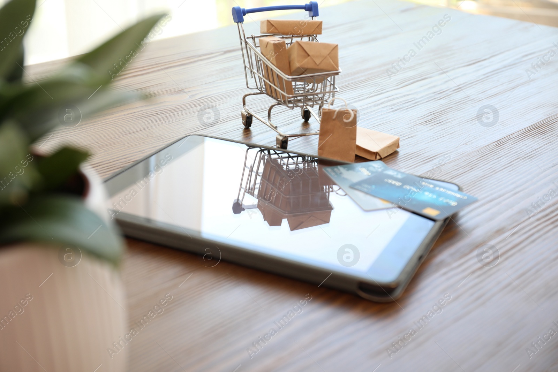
> How wide do my fingers need to spread to hold the small cardboard box @ <279, 62>?
2.3cm
> Can you estimate how long the credit card @ <414, 193> is?
A. 5.2cm
B. 9.3cm
B.
> From the image, estimate how long the small cardboard box @ <279, 62> really is.
A. 8.5cm
B. 6.0cm
B.
> The small cardboard box @ <279, 62> or the tablet: which one is nearer the camera?
A. the small cardboard box
B. the tablet
B.
> Quick check: width of the brown paper shopping bag @ <337, 133>?
A. 14.6cm
B. 6.8cm
C. 1.5cm
D. 3.2cm
D.
> What's the camera depth reading for the credit card @ <414, 193>?
A. 102.5cm
B. 188.2cm
C. 55.8cm
C.
> what is distance between the tablet @ <269, 216> and the brown paper shopping bag @ <337, 133>
A. 4.1cm
B. 14.0cm
C. 7.6cm
B.
> Give the true size of the tablet along its longest axis.
A. 14.0cm
B. 23.0cm
B.
